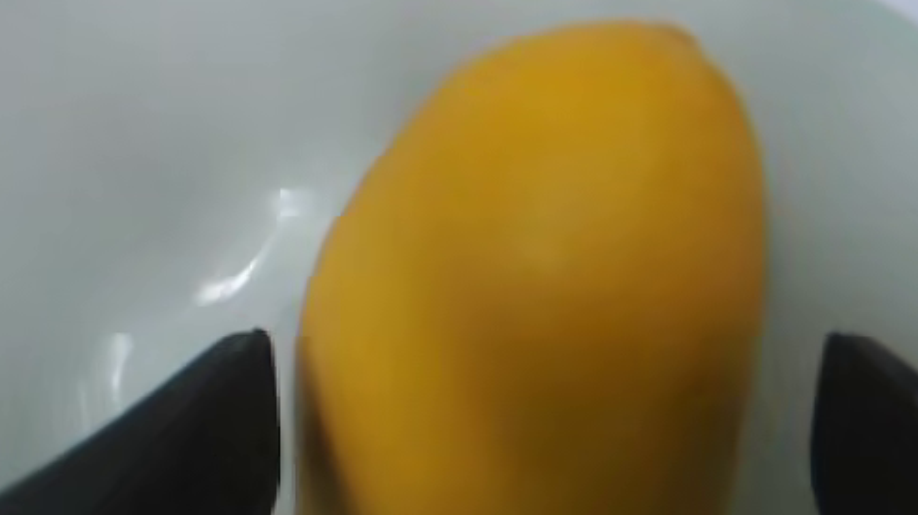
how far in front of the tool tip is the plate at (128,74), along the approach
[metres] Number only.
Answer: 0.045
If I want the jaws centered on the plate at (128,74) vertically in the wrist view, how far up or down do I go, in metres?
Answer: up by 0.030
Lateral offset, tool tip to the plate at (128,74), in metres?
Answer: left by 0.067
